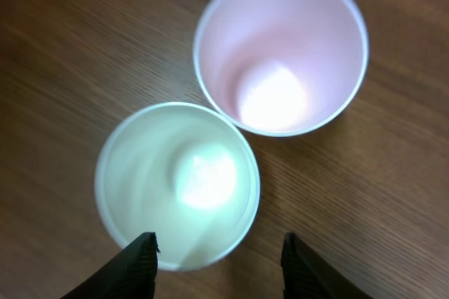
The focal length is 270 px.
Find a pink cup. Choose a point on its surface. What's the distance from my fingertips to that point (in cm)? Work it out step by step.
Where the fingertips would meet: pixel (218, 245), depth: about 9.5 cm
Pink cup: pixel (280, 51), depth: about 19.3 cm
Ahead = object depth - fingertip depth = 19.3 - 9.5 = 9.8 cm
Right of the fingertips: about 4.4 cm
Down from the fingertips: about -10.5 cm
Total distance = sqrt(ahead^2 + right^2 + down^2) = sqrt(9.8^2 + 4.4^2 + (-10.5)^2) = 15.0 cm
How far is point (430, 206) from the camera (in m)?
0.196
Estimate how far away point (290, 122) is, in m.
0.199
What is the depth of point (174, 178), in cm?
20.5
